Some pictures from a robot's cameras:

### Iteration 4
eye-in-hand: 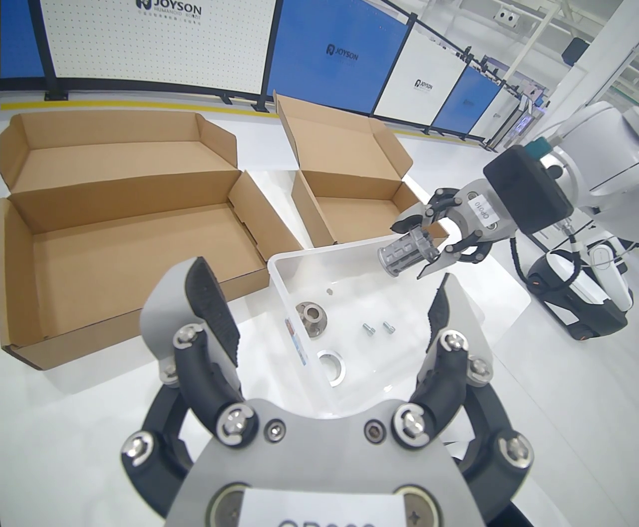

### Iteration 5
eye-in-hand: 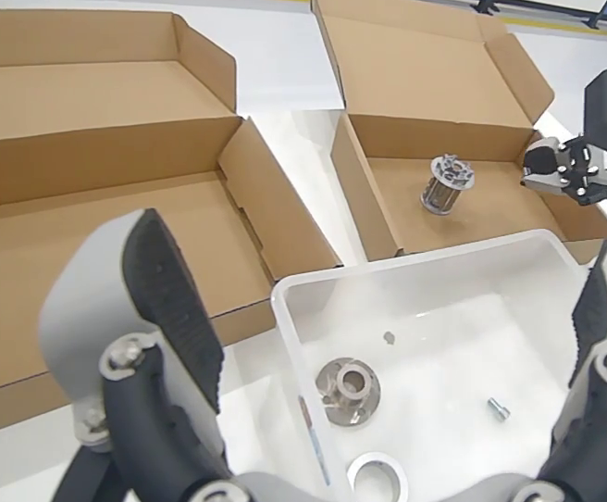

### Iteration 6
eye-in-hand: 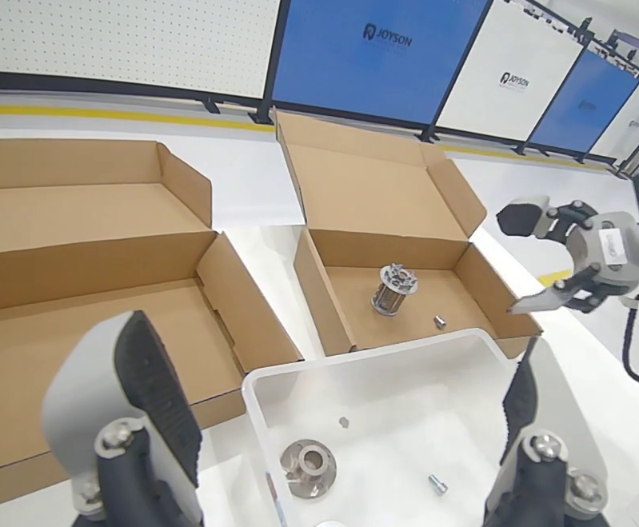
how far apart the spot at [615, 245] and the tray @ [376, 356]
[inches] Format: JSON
{"value_in": 9.3}
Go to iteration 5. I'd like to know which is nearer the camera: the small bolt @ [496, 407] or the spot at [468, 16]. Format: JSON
{"value": "small bolt @ [496, 407]"}
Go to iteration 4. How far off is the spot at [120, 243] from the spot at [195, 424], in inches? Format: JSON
{"value_in": 11.0}
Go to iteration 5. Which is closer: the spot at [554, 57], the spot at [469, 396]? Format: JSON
{"value": "spot at [469, 396]"}
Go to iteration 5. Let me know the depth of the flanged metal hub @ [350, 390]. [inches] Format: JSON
{"value_in": 15.2}
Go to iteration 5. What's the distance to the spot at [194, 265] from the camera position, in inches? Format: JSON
{"value_in": 17.4}
